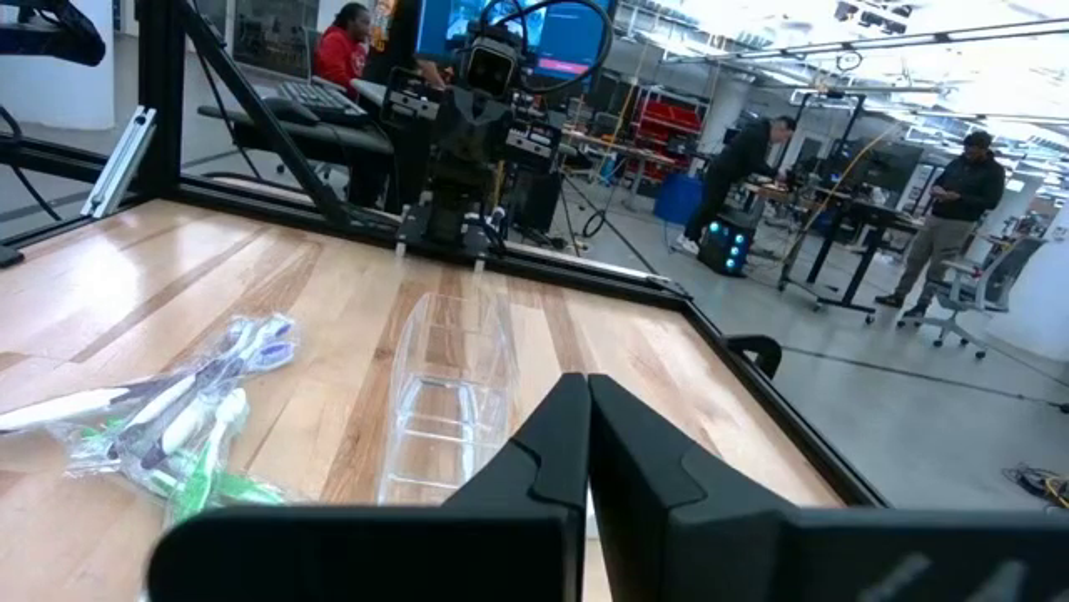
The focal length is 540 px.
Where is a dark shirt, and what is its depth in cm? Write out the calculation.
Location: (971, 178)
Endpoints: (967, 219), (971, 162)
Apparent size = sqrt((971 - 967)**2 + (219 - 162)**2) = 57 px
True size ~ 47.9 cm
Distance = focal length * true size / apparent size = 540 * 47.9 / 57 = 453.8 cm
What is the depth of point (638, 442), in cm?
7.5
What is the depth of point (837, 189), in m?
4.68
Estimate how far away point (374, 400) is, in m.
0.41
